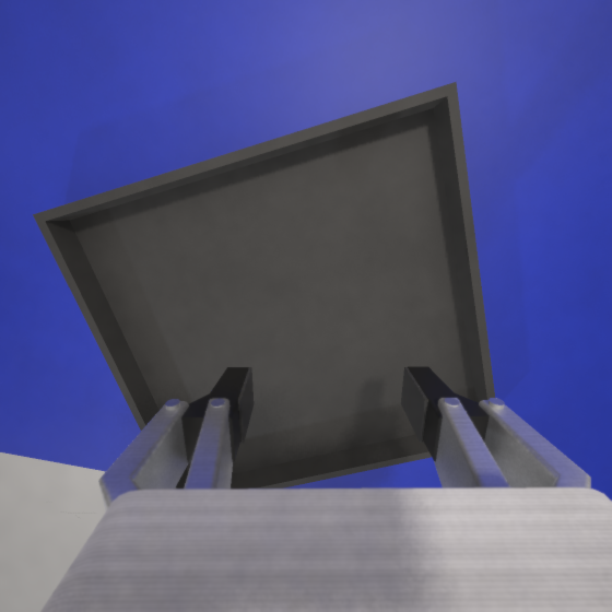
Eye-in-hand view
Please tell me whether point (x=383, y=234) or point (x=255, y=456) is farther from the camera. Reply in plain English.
I think point (x=255, y=456).
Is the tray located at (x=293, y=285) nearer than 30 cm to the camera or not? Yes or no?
Yes.
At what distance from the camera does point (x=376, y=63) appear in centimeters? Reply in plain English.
The camera is 14.5 cm from point (x=376, y=63).
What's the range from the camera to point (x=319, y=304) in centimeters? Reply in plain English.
It's roughly 17.5 cm from the lens.
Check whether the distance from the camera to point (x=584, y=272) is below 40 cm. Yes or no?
Yes.
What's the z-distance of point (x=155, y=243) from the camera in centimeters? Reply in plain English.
Estimated at 16.6 cm.
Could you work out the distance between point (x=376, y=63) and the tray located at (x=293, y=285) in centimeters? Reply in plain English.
It comes to 11.0 cm.
